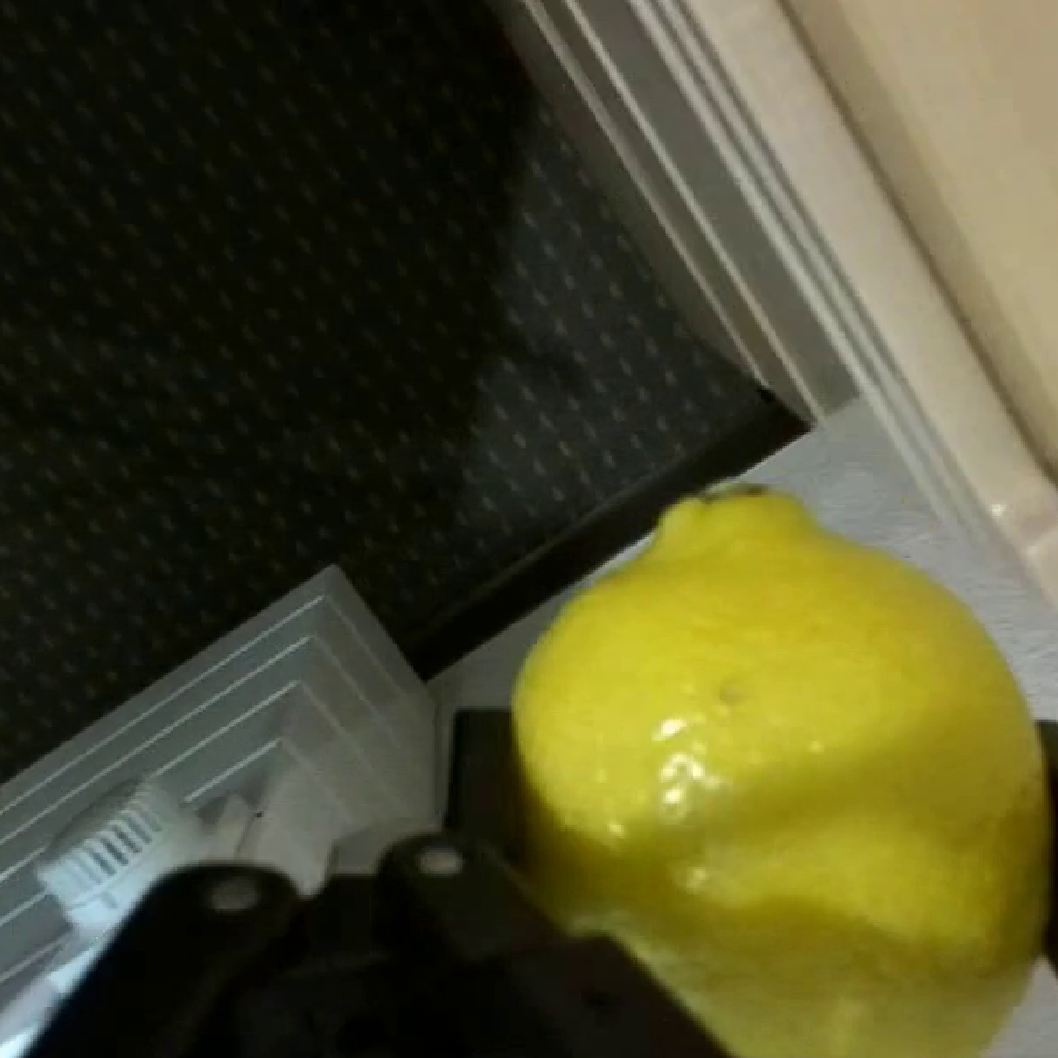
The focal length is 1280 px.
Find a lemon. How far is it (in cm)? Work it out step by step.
Location: (773, 728)
Endpoints: (562, 612), (1030, 964)
Apparent size = sqrt((1030 - 562)**2 + (964 - 612)**2) = 586 px
Real size ~ 6.6 cm
Depth = focal length * real size / apparent size = 1280 * 6.6 / 586 = 14.4 cm
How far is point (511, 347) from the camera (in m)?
1.026
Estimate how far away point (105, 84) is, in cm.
95.1
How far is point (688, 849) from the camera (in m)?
0.133
